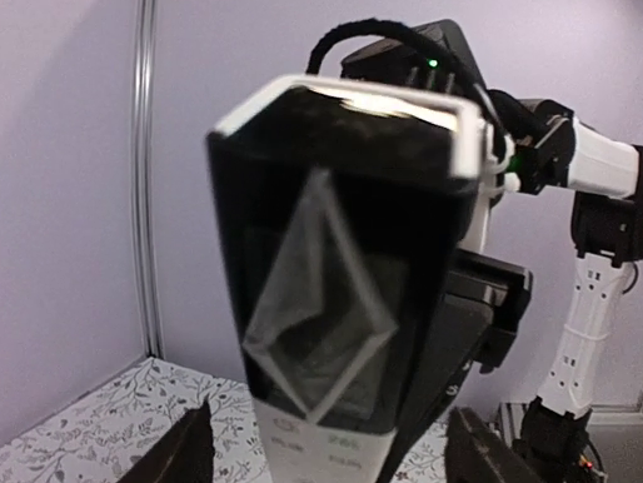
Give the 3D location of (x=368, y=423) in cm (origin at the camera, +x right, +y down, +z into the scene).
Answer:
(0.8, 3.3, 7.3)

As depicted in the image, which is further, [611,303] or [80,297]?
[80,297]

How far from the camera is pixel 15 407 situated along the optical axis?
54.1 cm

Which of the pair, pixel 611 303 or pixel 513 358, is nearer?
pixel 611 303

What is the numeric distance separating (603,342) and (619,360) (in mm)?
298

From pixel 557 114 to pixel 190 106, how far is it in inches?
26.89

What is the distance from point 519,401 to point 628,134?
0.50 metres

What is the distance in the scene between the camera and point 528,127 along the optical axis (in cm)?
23.0

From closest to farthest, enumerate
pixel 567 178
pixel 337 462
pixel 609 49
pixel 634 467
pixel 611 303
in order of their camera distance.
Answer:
1. pixel 337 462
2. pixel 567 178
3. pixel 611 303
4. pixel 634 467
5. pixel 609 49

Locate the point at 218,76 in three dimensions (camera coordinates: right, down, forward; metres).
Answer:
(-0.193, -0.303, 0.735)

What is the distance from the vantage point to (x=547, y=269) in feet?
2.08

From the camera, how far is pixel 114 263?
777mm

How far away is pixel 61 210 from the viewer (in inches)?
25.12

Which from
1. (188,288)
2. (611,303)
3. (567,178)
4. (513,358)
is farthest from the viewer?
(188,288)

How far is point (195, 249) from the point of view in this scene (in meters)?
0.82

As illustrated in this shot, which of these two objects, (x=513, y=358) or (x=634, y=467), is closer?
(x=634, y=467)

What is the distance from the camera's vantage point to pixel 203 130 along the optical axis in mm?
765

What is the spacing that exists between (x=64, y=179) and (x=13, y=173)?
0.359 ft

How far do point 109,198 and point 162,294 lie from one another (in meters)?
0.24

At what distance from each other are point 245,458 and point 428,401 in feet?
1.75

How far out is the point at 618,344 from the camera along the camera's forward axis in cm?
60.8

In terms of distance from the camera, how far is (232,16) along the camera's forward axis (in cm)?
70.3

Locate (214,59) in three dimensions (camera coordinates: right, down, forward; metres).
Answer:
(-0.202, -0.337, 0.730)
